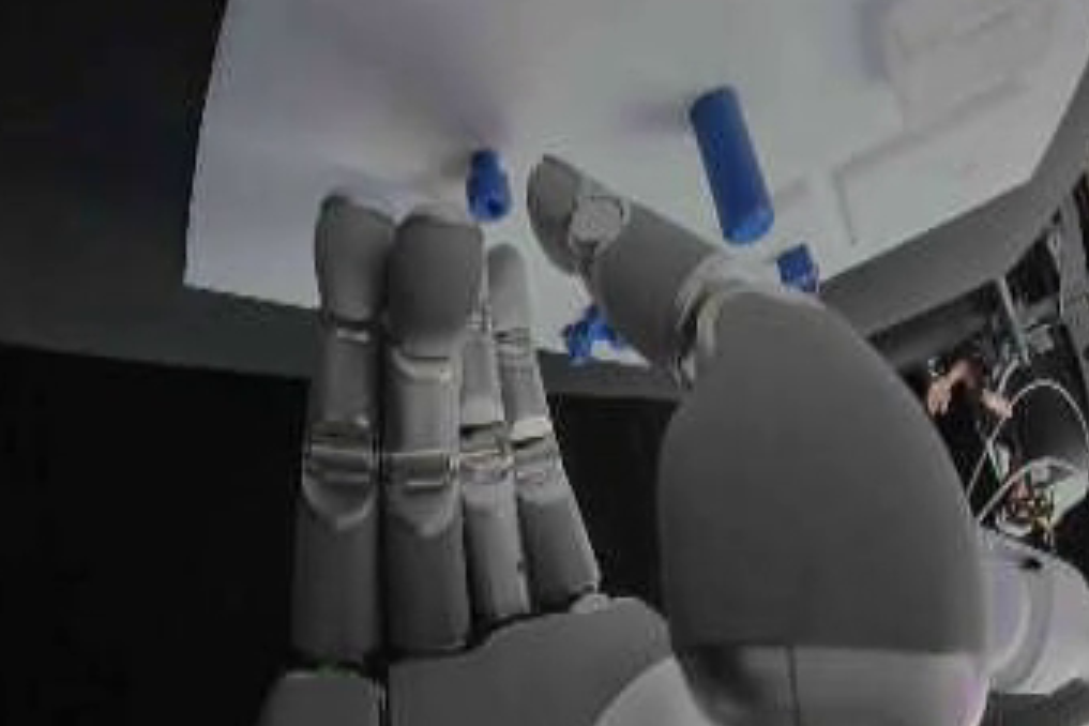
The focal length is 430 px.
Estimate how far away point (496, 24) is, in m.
0.093
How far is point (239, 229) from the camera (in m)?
0.124
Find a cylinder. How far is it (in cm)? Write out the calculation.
Position in the image: (746, 213)
Endpoints: (711, 91), (752, 239)
Size in pixels = sqrt((752 - 711)^2 + (239 - 91)^2) = 154 px
Real size ≈ 4.0 cm
Depth = focal length * real size / size in pixels = 430 * 4.0 / 154 = 11.2 cm
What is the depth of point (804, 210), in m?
0.222
